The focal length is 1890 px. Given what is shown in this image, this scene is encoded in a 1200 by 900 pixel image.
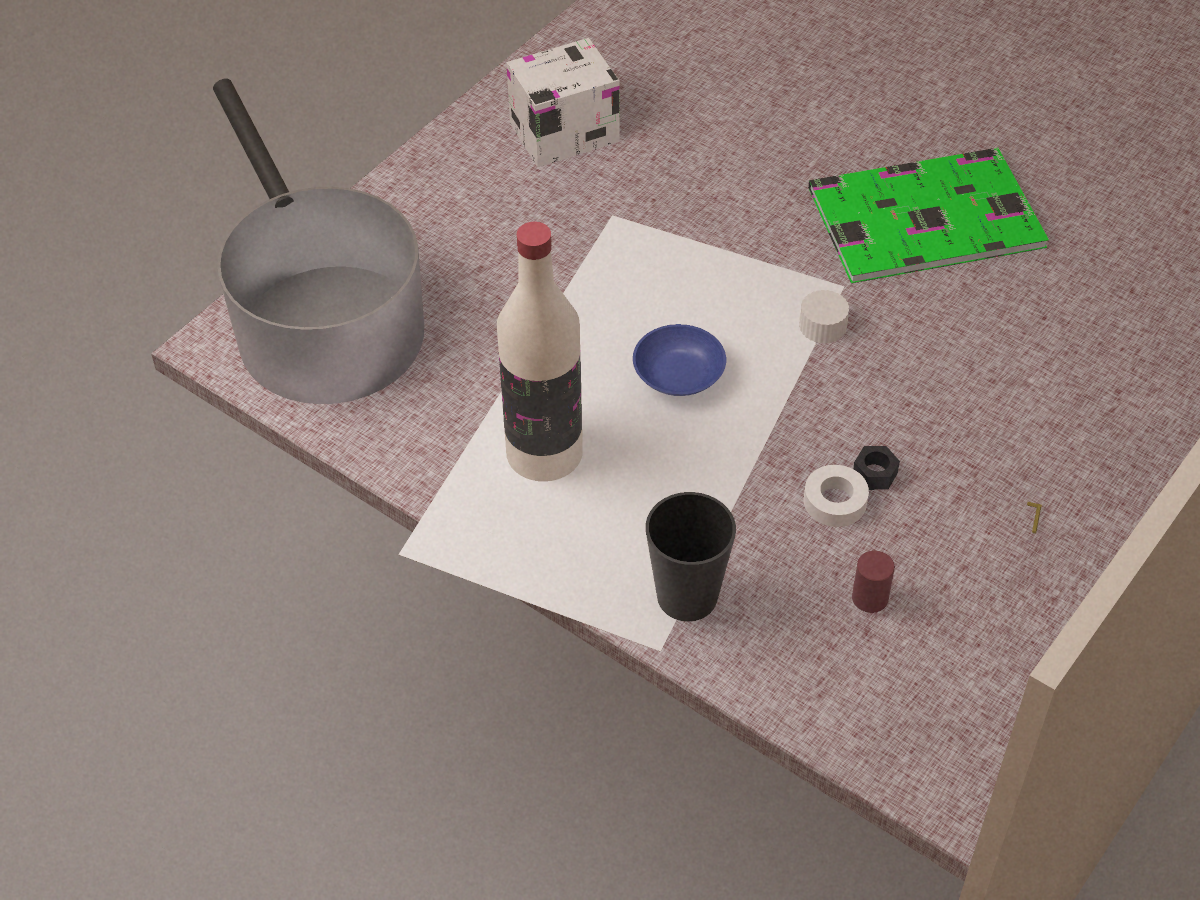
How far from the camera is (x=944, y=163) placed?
211.7 cm

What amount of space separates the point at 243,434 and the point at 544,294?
1342mm

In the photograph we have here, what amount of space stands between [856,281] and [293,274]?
602 mm

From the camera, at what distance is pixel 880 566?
172.2 centimetres

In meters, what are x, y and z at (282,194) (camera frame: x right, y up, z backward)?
(-0.326, 0.263, -1.946)

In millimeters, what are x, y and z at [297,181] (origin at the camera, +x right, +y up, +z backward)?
(-524, 465, -3277)

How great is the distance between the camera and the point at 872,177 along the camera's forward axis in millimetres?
2104

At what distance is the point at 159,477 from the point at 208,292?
38.7 cm

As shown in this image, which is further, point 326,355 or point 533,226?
point 326,355

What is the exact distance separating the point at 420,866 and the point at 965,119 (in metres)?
1.165

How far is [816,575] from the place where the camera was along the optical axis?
1781 millimetres

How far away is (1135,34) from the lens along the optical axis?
227.5 centimetres

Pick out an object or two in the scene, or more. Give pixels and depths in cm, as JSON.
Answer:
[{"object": "bowl", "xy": [679, 359], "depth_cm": 194.6}, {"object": "nut", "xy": [880, 459], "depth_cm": 185.5}]

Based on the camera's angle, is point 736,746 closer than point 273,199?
No

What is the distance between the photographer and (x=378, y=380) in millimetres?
1917

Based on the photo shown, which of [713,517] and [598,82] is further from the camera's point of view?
[598,82]

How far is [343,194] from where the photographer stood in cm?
195.5

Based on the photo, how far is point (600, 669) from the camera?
2.648 m
